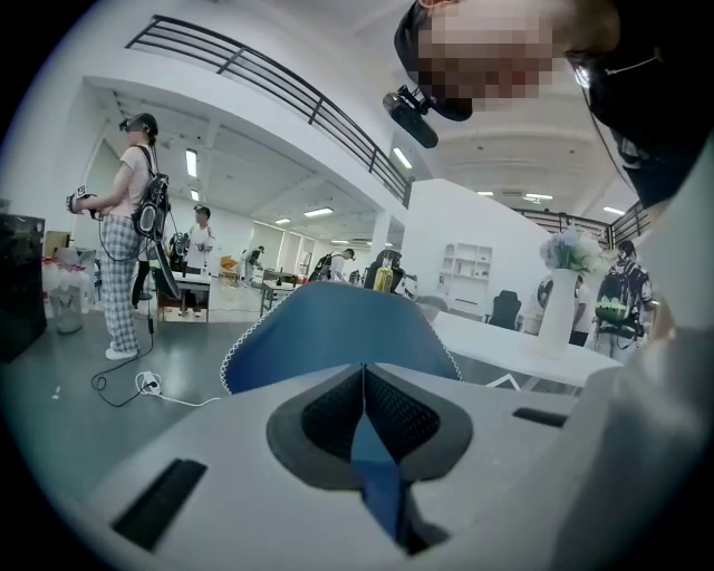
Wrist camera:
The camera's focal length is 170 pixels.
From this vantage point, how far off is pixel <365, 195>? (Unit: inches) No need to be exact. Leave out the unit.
116
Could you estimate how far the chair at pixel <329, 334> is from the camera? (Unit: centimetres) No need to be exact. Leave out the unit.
29
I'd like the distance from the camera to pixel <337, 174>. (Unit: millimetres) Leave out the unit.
2355
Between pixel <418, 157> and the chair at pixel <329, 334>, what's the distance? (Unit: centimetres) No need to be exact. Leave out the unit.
601
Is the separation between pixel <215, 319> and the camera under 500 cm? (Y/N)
Y.
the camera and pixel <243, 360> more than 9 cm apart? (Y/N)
Y.
